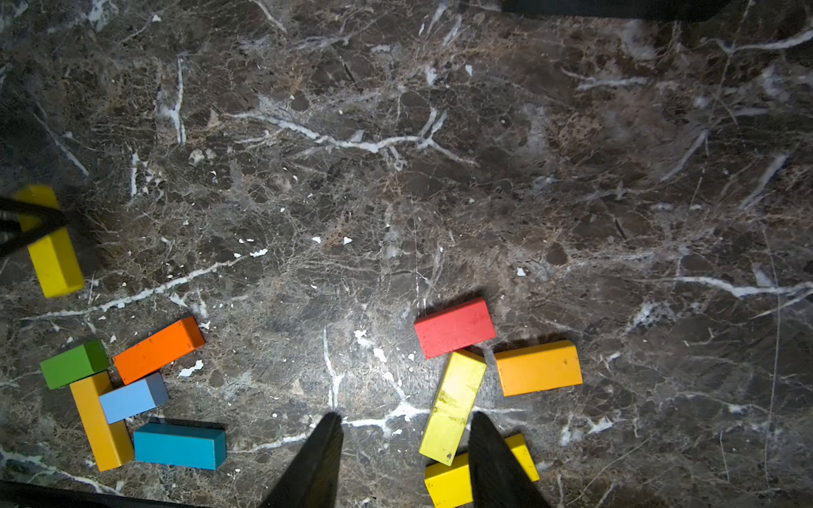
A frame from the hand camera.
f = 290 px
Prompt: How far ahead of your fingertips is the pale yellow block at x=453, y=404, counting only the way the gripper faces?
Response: I'd say 10 centimetres.

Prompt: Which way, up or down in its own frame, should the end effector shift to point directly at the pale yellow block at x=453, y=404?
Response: It's down in the gripper's frame.

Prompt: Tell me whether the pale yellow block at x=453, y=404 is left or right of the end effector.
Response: Easy: right.

